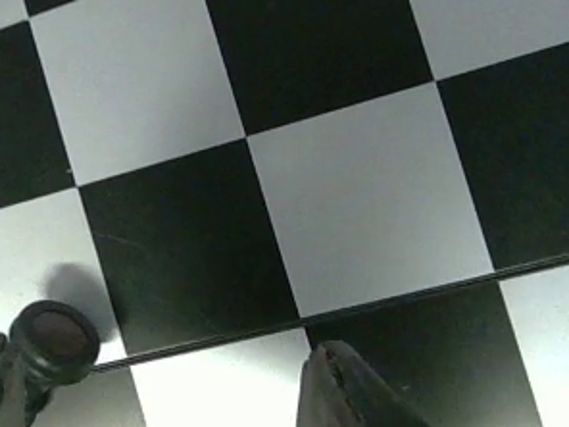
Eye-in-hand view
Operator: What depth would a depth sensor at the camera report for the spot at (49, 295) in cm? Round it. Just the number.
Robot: 13
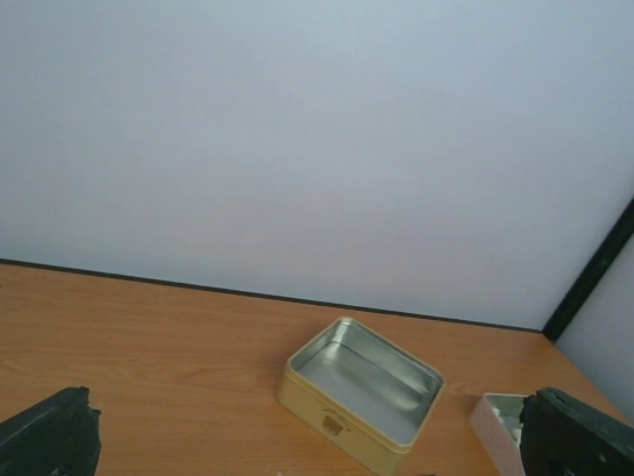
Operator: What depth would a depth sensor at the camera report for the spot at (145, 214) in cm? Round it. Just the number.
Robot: 71
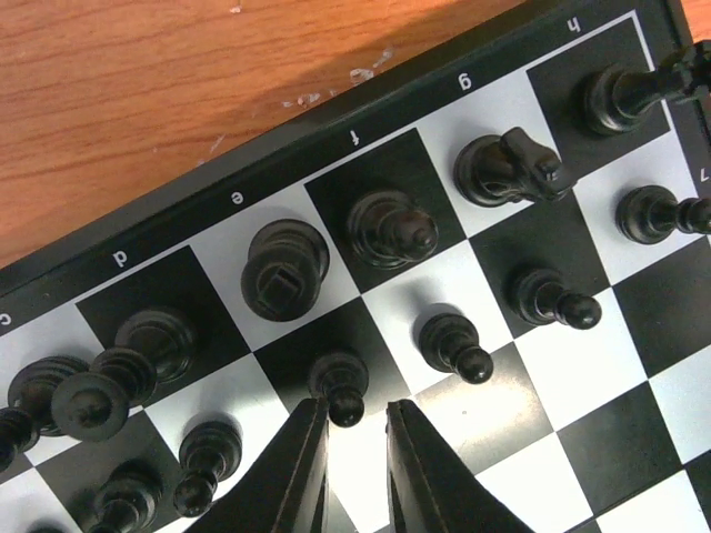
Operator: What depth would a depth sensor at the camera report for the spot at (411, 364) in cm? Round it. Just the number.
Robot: 12
